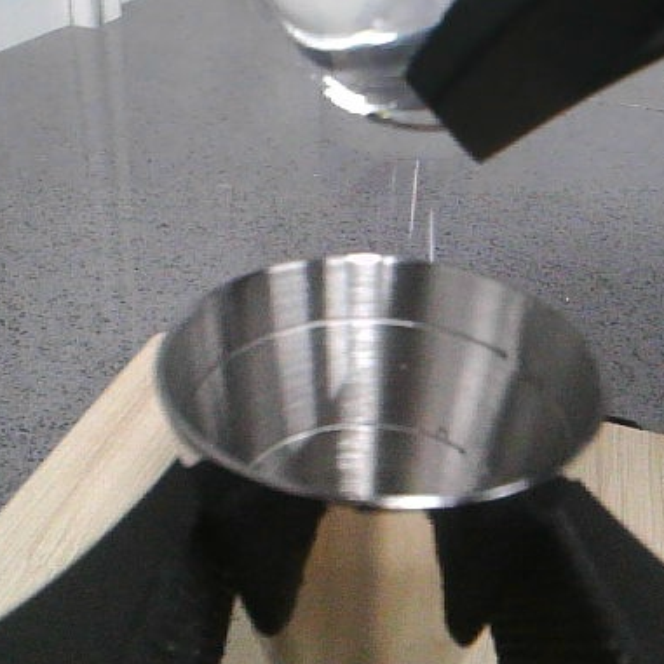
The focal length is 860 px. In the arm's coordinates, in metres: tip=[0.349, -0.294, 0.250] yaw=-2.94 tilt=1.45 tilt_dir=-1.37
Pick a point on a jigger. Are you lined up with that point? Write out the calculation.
Jigger: at (366, 403)
Where the gripper would land if it went straight down: (367, 486)
Error right in the picture ≈ 0.000 m
Error up in the picture ≈ 0.003 m
Picture right, in the arm's axes = (cos(yaw), sin(yaw)) = (cos(-2.94), sin(-2.94)) = (-0.980, -0.200)
Picture up, in the arm's axes = (-sin(yaw), cos(yaw)) = (0.200, -0.980)
Move = error right * picture right + error up * picture up = 0.000 * (-0.980, -0.200) + 0.003 * (0.200, -0.980) = (0.001, -0.003) m
New position = tip + move = (0.349, -0.294) + (0.001, -0.003) = (0.350, -0.297) m
Distance to move = sqrt(0.001^2 + (-0.003)^2) = 0.003 m
Lined up (within 0.02 m)? 0.003 < 0.02, so yes
